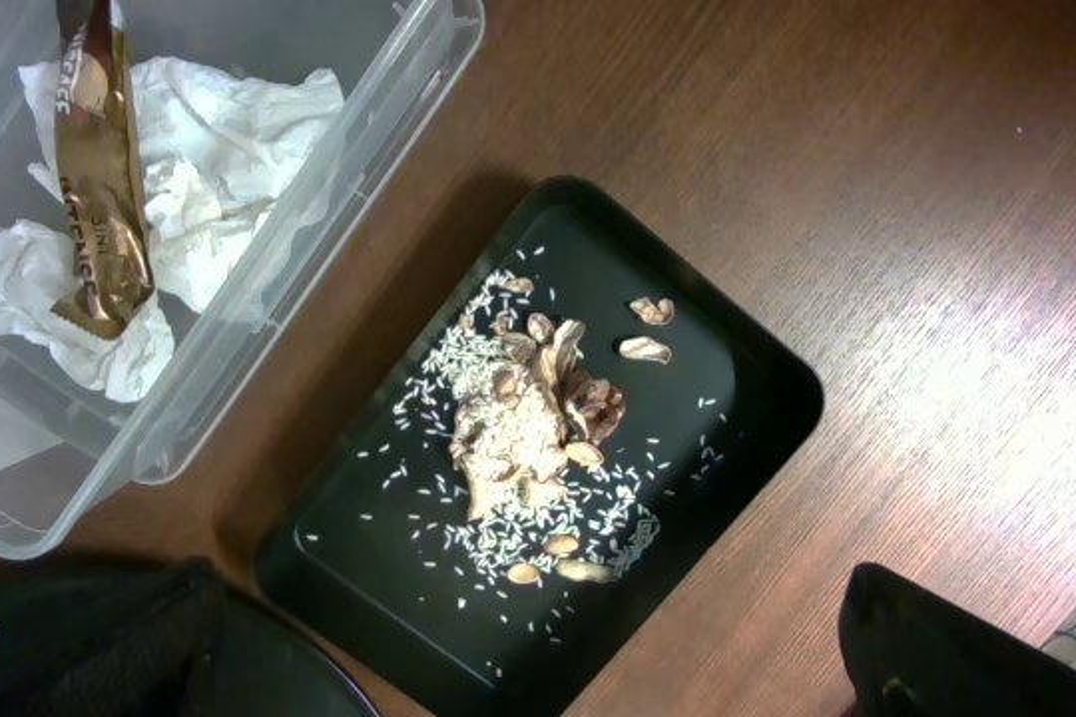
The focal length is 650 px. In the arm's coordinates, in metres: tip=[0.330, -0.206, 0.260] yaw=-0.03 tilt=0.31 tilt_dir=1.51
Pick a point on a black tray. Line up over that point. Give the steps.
Black tray: at (345, 576)
Going straight down, the gripper lands at: (526, 362)
Offset right in the picture ≈ -0.104 m
Offset up in the picture ≈ -0.128 m
Picture right, in the arm's axes = (cos(yaw), sin(yaw)) = (cos(-0.03), sin(-0.03)) = (1.000, -0.030)
Picture up, in the arm's axes = (-sin(yaw), cos(yaw)) = (0.030, 1.000)
Move = offset right × picture right + offset up × picture up = -0.104 × (1.000, -0.030) + (-0.128) × (0.030, 1.000) = (-0.108, -0.125) m
Target = tip + move = (0.330, -0.206) + (-0.108, -0.125) = (0.222, -0.331) m
Distance to move = √((-0.108)² + (-0.125)²) = 0.165 m
Lined up before moving (within 0.02 m)? 0.165 ≥ 0.02, so no
